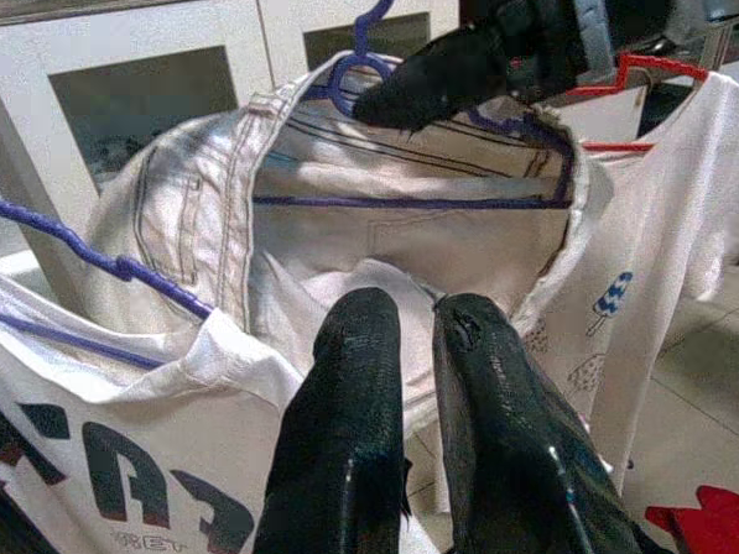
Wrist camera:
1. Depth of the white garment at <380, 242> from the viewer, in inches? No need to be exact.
That's 14 inches.
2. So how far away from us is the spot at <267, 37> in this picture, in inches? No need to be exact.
The spot at <267, 37> sits about 30 inches away.
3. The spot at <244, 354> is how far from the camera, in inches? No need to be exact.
About 8 inches from the camera.
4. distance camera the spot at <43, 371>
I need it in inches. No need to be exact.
10 inches, roughly.
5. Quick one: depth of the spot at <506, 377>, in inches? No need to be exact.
I'd say 3 inches.
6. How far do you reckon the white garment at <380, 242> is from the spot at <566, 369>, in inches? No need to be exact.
About 13 inches apart.
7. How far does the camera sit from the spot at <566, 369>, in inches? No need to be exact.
Roughly 23 inches.
